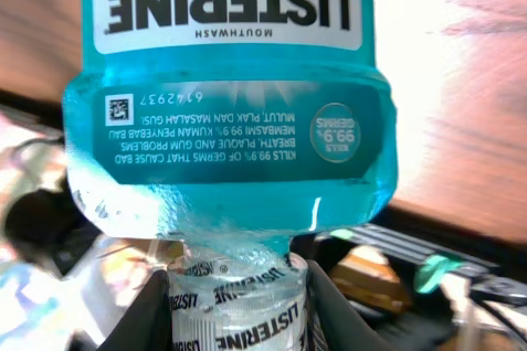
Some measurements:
The range from the camera to the bottle at (230, 110) is 3 in.
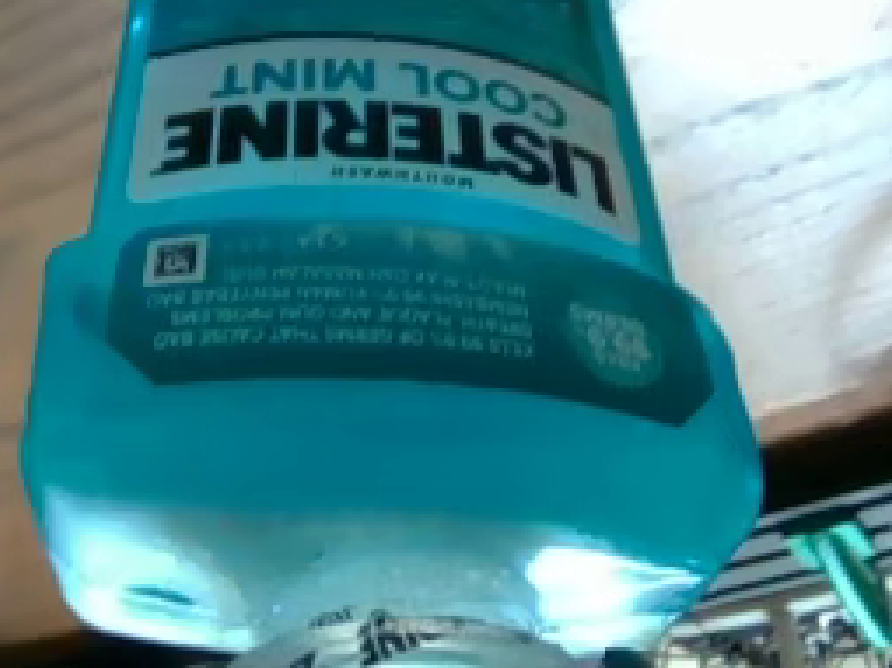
The range from the camera to the bottle at (386, 386) is 4 in.
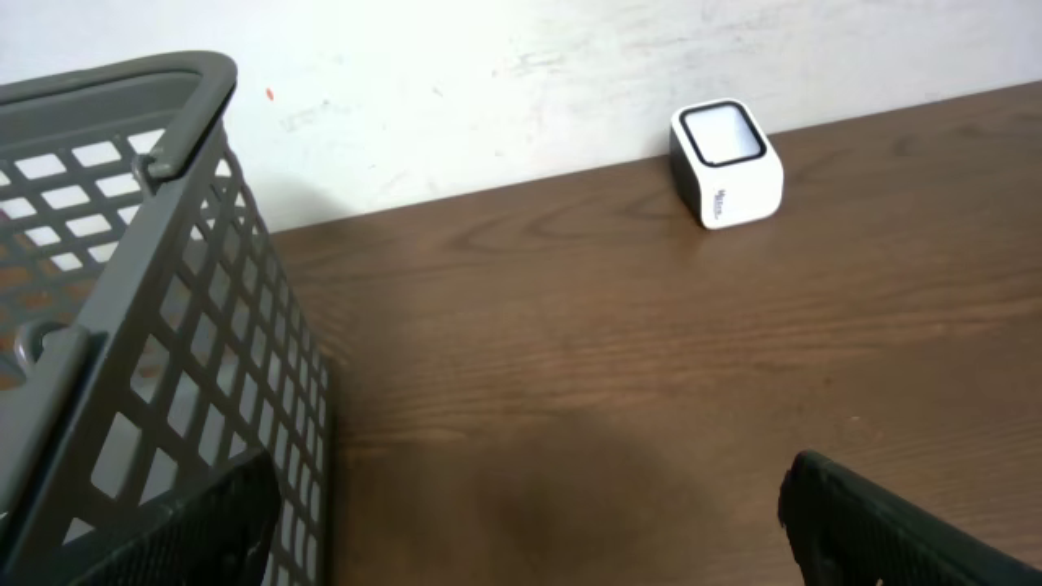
The range from the camera to the small white box scanner at (725, 161) is 21 in.
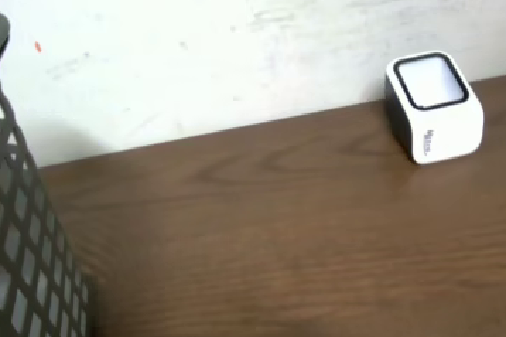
The range from the camera to the small white box scanner at (433, 105) is 21 in.
